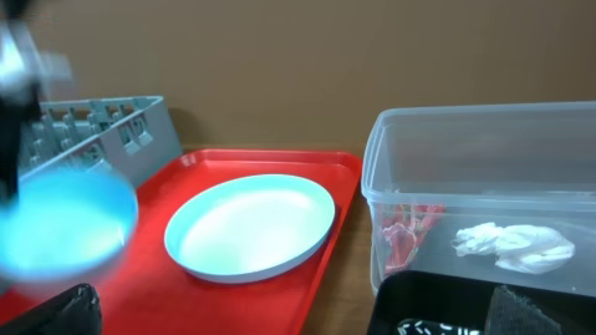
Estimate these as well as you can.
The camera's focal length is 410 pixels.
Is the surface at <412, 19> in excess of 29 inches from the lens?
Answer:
No
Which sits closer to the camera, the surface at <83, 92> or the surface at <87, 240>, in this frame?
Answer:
The surface at <87, 240>, it seems.
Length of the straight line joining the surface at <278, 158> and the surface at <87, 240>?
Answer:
12.8 inches or so.
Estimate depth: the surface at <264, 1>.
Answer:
Close to 21.9 inches.
